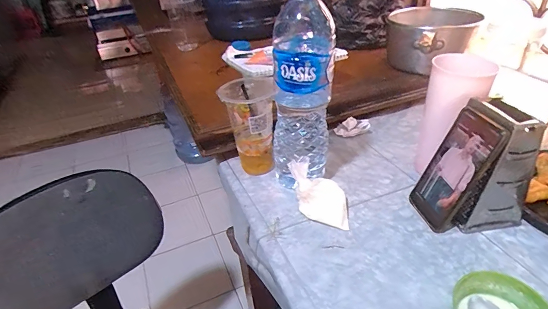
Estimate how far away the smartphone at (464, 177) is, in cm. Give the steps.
Edge pixels: (492, 119), (426, 223)
Physical size across the view ≈ 17.2 cm
Size in pixels = √((492 − 426)² + (223 − 119)²) = 123 px
Focal length ≈ 340 px
Distance from the camera = focal length × physical size / size in pixels = 340 × 17.2 / 123 = 47.5 cm
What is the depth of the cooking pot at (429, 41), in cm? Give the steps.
Edge pixels: (386, 19), (483, 19)
Physical size across the view ≈ 21.5 cm
Size in pixels = 483 − 386 = 97 px
Distance from the camera = focal length × physical size / size in pixels = 340 × 21.5 / 97 = 75.4 cm
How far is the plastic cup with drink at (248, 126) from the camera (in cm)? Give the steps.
Edge pixels: (249, 77), (248, 174)
Physical size across the view ≈ 17.2 cm
Size in pixels = √((249 − 248)² + (174 − 77)²) = 97 px
Distance from the camera = focal length × physical size / size in pixels = 340 × 17.2 / 97 = 60.3 cm
